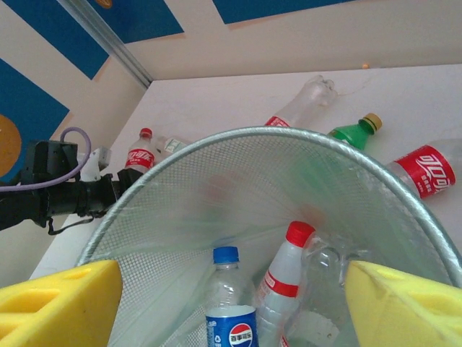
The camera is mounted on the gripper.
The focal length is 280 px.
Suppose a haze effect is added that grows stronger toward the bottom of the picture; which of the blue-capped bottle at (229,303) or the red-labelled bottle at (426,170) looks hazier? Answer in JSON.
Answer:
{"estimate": "the blue-capped bottle"}
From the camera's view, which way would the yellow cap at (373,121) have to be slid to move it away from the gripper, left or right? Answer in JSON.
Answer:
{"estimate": "right"}
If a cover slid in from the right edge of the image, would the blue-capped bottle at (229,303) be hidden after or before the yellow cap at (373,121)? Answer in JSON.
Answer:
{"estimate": "after"}
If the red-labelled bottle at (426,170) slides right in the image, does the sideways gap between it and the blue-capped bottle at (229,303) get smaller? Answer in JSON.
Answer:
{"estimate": "no"}
